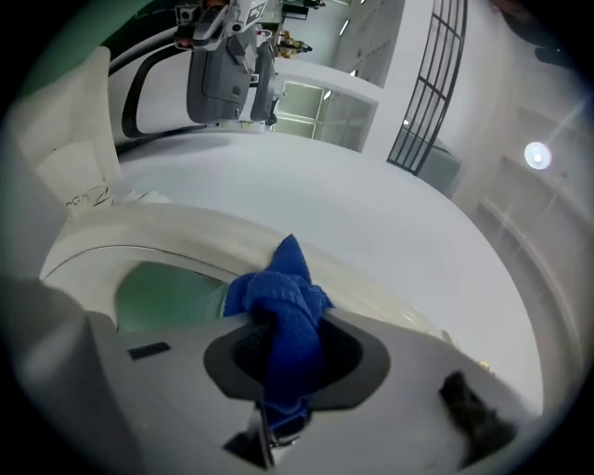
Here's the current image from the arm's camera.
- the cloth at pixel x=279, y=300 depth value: 8.3 centimeters
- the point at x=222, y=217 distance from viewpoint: 13.4 centimeters
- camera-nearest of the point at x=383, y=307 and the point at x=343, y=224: the point at x=383, y=307
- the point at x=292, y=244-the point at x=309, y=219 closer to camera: the point at x=292, y=244
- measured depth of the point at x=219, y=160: 39.5 centimeters
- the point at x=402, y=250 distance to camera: 21.9 centimeters
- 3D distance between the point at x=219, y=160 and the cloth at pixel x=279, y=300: 49.8 centimeters
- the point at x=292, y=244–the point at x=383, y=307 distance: 9.3 centimeters
